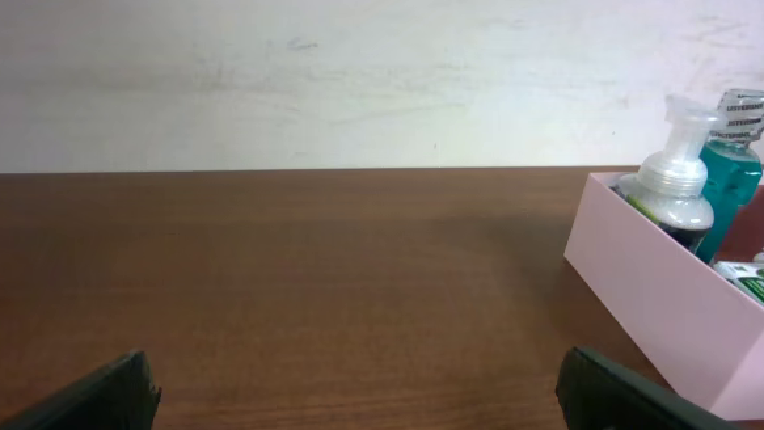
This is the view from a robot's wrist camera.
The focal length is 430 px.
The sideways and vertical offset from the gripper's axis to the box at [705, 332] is 22.1 centimeters to the right and 11.1 centimeters down.
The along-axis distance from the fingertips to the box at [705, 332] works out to 14.1 centimeters.
